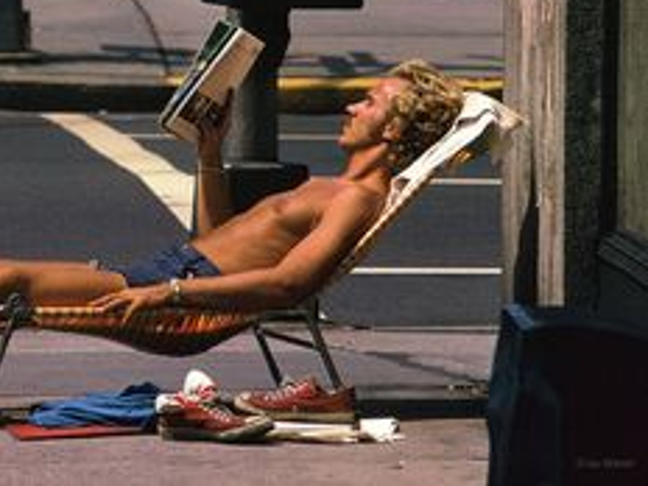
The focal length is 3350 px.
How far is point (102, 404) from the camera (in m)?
8.078
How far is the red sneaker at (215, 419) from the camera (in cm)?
792.6
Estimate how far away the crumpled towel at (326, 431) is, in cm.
796.5
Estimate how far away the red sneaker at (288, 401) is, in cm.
803.9
